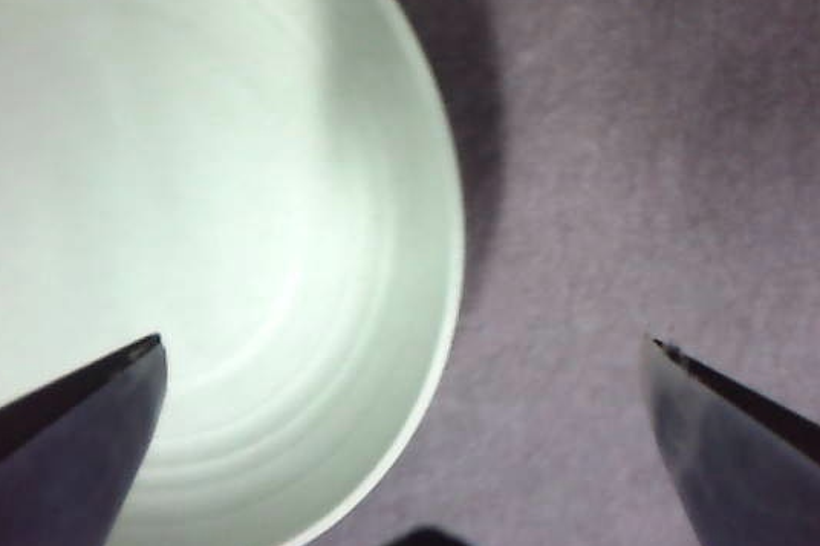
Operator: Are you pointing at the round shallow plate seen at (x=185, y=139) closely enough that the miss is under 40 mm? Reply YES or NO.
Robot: NO
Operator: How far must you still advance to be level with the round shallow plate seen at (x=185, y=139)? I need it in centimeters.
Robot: 7.2 cm ahead.
